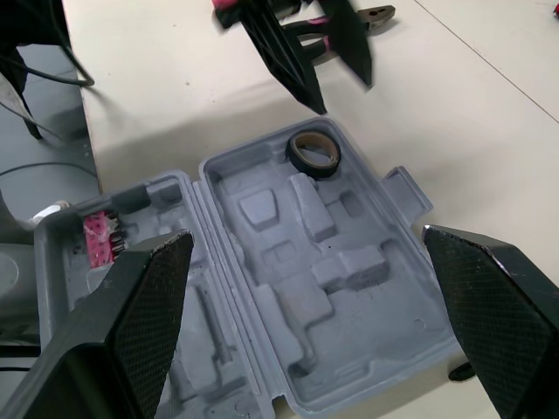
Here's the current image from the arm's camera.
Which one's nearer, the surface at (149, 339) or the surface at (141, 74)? surface at (149, 339)
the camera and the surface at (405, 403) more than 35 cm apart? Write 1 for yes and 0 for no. 0
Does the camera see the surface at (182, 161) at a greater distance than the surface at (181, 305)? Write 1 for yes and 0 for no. 1
